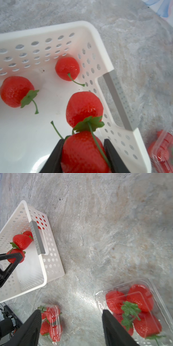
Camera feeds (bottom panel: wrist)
Q: For alignment with the berry seen at <21, 241>, would you move the gripper left or right?
A: Left
Q: Question for the scene: gripper goes 30 centimetres ahead in its facing direction — is the berry seen at <21, 241> still beyond it?
A: No
